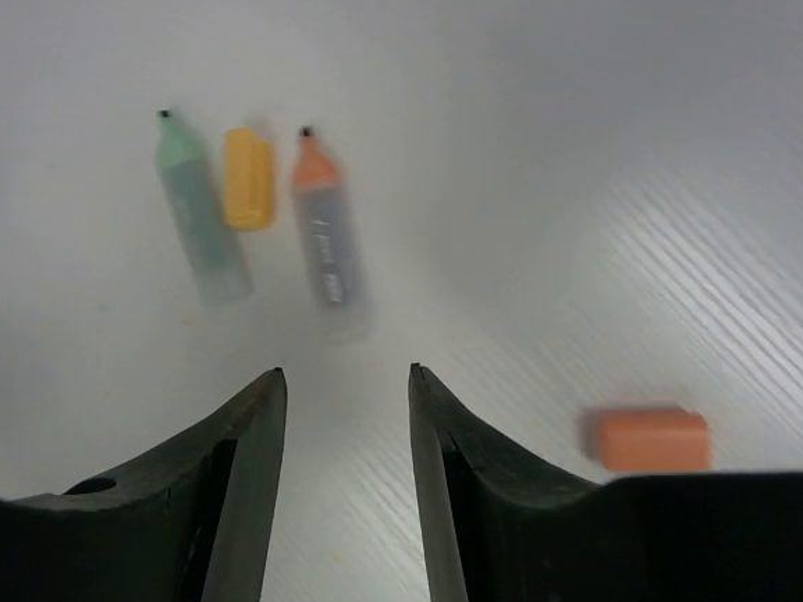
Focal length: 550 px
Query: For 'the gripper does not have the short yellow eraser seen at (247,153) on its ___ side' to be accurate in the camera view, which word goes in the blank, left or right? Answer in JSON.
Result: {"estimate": "right"}
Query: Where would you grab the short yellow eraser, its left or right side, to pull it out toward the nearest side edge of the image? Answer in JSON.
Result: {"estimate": "left"}
